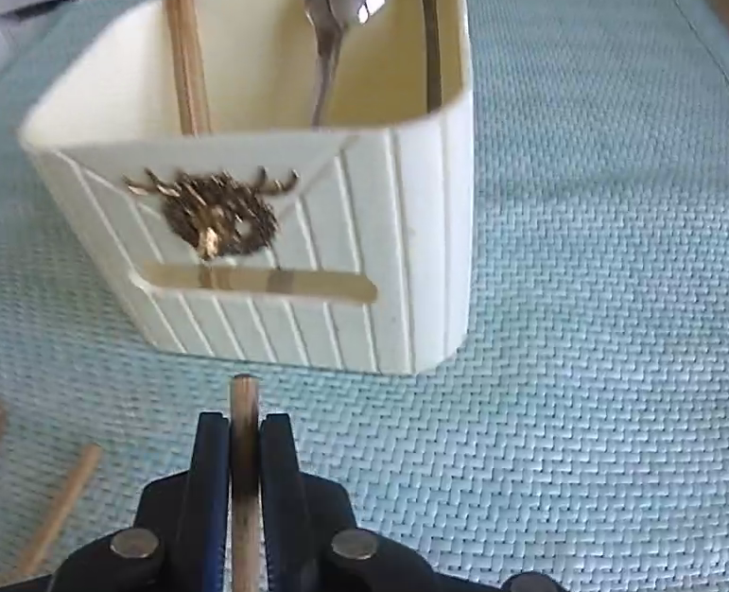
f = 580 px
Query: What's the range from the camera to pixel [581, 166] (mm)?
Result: 317 mm, roughly.
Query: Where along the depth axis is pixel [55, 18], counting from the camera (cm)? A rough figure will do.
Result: 61 cm, roughly.
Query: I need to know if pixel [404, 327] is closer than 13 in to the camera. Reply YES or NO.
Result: YES
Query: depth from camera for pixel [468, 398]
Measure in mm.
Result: About 236 mm from the camera.
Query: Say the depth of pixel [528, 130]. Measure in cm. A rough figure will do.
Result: Somewhere near 34 cm.
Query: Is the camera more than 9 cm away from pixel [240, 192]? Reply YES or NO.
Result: YES
